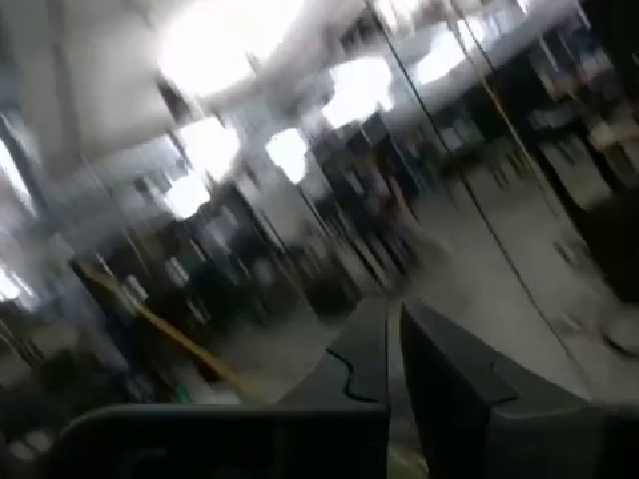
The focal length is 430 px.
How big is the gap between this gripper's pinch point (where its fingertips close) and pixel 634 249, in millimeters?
1864

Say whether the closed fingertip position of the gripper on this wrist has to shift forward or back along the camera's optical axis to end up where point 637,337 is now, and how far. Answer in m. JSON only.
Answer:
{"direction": "forward", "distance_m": 1.371}

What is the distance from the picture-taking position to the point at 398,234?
353.8 cm

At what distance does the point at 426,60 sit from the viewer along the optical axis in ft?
10.52

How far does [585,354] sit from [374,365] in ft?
5.99

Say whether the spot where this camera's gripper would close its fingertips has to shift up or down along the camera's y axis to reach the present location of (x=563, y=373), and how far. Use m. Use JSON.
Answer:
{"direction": "down", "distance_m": 0.472}

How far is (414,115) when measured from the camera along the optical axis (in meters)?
3.34

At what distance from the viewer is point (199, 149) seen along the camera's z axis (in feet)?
11.80

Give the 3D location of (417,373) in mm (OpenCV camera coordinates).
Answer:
(20, 27, 85)

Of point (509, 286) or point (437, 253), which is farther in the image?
point (437, 253)

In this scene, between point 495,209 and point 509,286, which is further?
point 495,209

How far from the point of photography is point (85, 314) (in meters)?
3.23

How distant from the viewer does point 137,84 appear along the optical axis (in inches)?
114.07

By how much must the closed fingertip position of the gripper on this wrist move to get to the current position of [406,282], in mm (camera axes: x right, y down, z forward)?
(659, 314, 3195)

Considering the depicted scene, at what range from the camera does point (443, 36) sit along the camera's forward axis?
10.283 ft

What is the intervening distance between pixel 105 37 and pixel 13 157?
3.194 ft

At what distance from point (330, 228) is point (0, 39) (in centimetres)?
237.4

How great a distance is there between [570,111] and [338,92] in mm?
1810

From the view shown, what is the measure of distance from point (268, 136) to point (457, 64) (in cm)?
158.5

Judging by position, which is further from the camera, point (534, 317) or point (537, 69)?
point (537, 69)

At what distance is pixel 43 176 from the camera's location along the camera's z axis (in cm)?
301.8

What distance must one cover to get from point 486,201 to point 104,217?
9.987ft

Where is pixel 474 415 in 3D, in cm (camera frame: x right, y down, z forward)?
(2.2, 2.5, 6.0)

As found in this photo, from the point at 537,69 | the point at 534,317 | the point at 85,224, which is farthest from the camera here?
the point at 85,224

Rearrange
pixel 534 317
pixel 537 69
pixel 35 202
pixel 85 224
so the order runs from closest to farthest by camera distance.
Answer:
pixel 534 317 < pixel 537 69 < pixel 35 202 < pixel 85 224

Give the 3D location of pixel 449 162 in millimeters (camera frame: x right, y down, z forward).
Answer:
(1022, -600, 3352)

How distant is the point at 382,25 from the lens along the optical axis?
3238 mm
